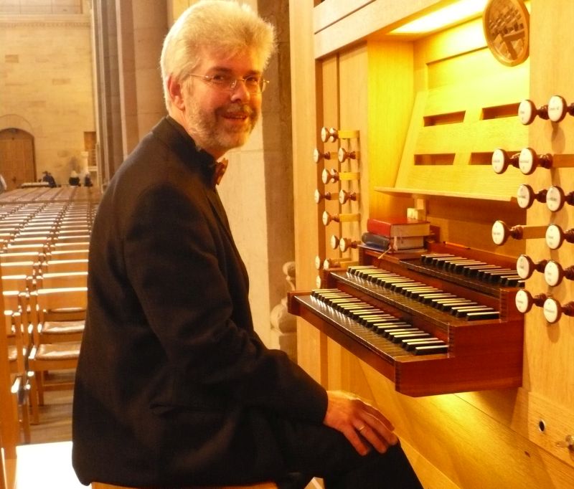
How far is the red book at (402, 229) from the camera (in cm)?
268.4
